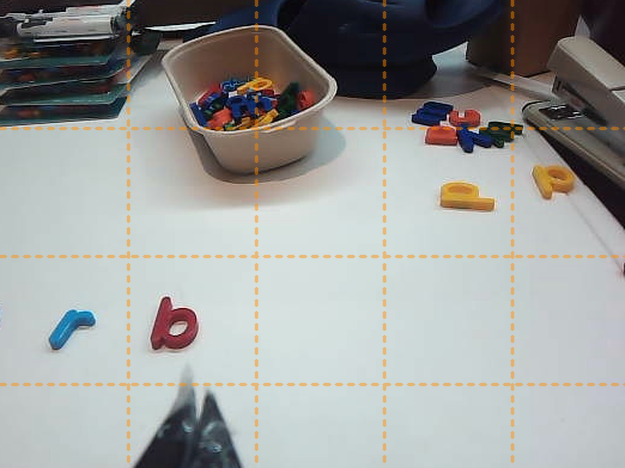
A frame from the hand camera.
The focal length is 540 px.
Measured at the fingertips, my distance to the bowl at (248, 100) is 38.6 cm.
